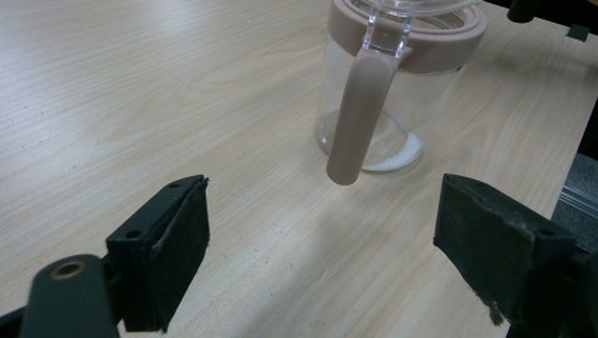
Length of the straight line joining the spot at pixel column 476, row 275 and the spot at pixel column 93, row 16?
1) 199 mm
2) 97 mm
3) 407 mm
3
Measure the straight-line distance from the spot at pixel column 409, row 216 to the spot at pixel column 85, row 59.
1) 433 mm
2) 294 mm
2
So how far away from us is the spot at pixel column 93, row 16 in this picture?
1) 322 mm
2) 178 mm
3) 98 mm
1
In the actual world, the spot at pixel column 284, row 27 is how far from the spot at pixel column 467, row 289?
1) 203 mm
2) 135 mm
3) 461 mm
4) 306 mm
4
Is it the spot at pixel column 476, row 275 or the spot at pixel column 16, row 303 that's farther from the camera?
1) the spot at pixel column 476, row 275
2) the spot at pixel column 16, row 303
2
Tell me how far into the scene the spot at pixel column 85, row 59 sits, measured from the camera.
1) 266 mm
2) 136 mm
1
